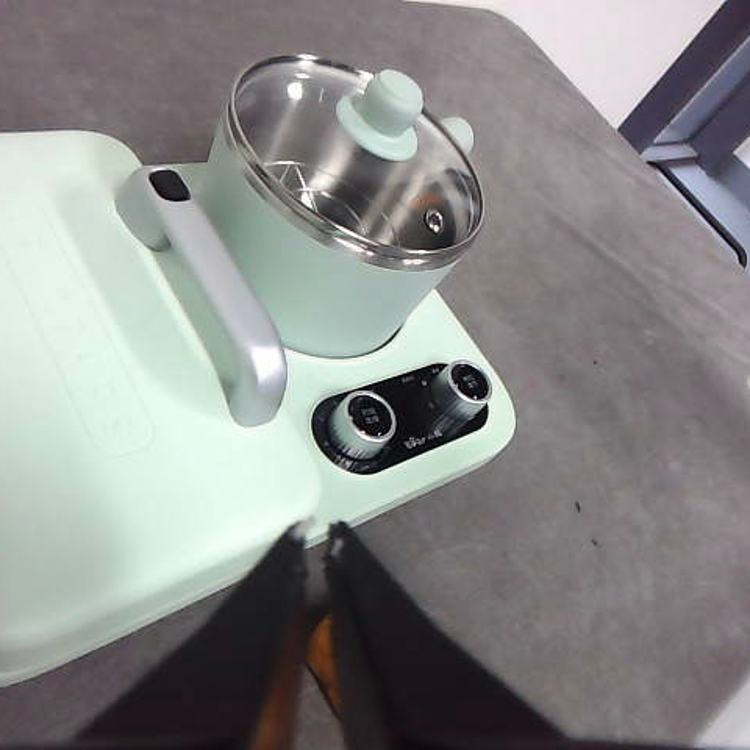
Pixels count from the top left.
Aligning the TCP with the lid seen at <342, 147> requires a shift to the right.
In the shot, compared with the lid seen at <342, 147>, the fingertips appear lower.
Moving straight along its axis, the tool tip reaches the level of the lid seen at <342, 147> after 30cm.
